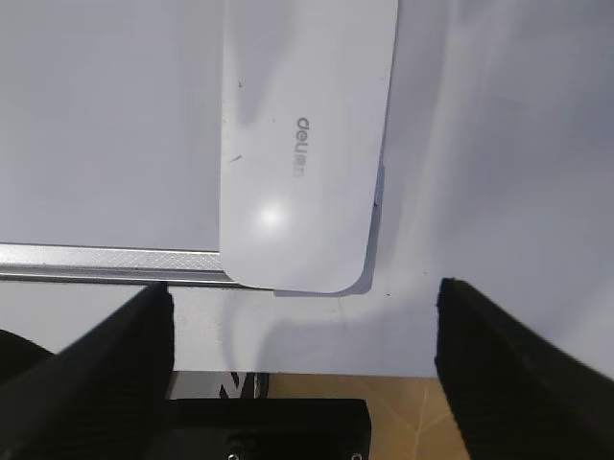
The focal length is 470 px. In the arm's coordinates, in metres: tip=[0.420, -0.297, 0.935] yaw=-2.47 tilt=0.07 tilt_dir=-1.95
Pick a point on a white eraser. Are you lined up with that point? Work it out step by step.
White eraser: pixel (302, 144)
Spot straight below the gripper: (290, 205)
Offset right in the image ~ 0.005 m
Offset up in the image ~ 0.025 m
Image right, in the arm's axes = (cos(yaw), sin(yaw)) = (cos(-2.47), sin(-2.47)) = (-0.783, -0.622)
Image up, in the arm's axes = (-sin(yaw), cos(yaw)) = (0.622, -0.783)
Move = offset right * image right + offset up * image up = 0.005 * (-0.783, -0.622) + 0.025 * (0.622, -0.783) = (0.012, -0.023) m
New position = tip + move = (0.420, -0.297) + (0.012, -0.023) = (0.432, -0.320) m
Length of the move = sqrt(0.012**2 + (-0.023)**2) = 0.026 m
Lined up (within 0.02 m)? 0.026 >= 0.02, so no
